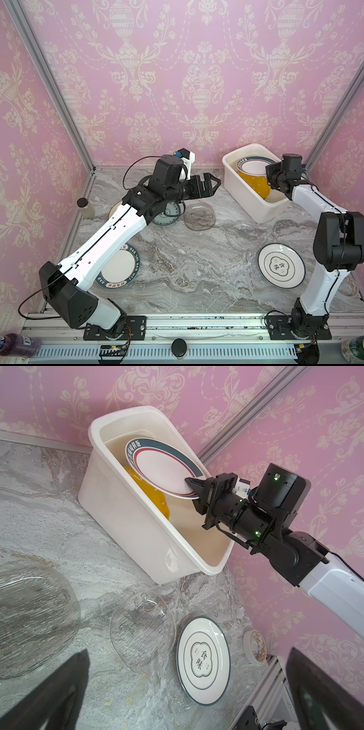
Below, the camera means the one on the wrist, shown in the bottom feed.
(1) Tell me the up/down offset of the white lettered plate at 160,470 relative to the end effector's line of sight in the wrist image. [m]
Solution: up by 0.025
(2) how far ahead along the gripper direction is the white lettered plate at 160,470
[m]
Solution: 0.393
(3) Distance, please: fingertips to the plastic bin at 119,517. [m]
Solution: 0.353
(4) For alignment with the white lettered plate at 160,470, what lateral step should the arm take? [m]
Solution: left by 0.052
